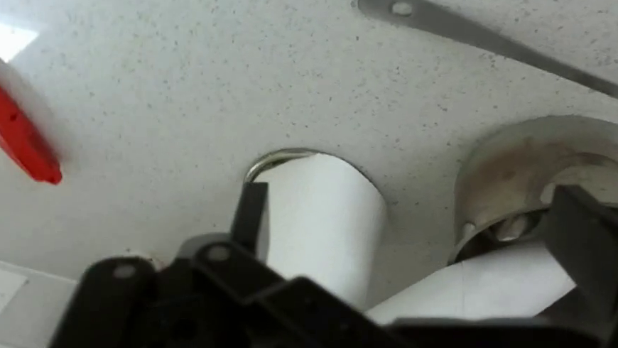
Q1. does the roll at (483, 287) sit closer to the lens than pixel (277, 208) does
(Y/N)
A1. Y

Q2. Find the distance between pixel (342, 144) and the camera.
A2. ~0.457 meters

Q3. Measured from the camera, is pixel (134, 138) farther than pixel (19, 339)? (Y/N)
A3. N

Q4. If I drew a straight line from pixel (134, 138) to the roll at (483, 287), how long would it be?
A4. ~0.343 meters

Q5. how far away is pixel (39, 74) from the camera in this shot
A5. ~0.474 meters

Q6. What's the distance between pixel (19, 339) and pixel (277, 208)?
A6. ~0.460 meters

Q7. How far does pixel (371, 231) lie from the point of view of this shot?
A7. ~0.453 meters

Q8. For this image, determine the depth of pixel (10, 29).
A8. ~0.443 meters

